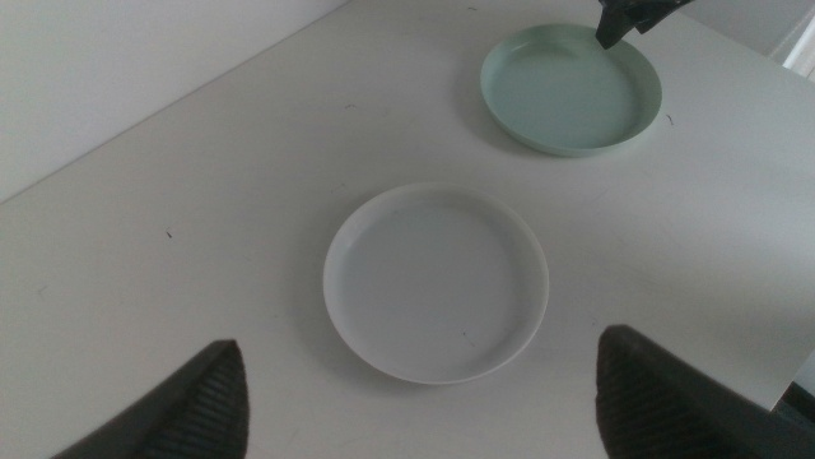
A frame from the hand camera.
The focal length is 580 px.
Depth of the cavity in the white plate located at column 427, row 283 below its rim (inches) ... 0.6
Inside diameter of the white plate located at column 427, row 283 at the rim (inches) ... 7.4
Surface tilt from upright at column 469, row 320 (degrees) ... 88
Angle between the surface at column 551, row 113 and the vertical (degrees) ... 87
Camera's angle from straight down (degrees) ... 37
